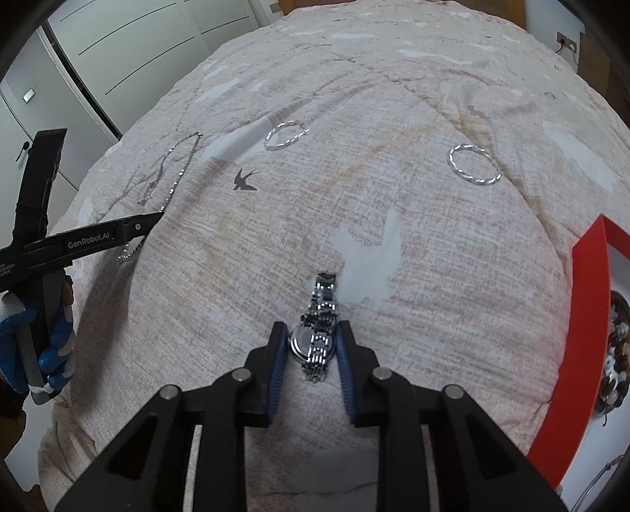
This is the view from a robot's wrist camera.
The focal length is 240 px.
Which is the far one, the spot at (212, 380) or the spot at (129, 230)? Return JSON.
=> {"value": "spot at (129, 230)"}
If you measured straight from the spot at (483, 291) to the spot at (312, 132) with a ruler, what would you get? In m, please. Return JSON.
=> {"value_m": 0.165}
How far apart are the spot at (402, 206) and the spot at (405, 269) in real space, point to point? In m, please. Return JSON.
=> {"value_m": 0.038}
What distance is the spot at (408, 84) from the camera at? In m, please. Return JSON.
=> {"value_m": 0.187}
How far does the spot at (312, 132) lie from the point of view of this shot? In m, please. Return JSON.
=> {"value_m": 0.174}
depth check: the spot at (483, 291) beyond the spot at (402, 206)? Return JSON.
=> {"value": false}
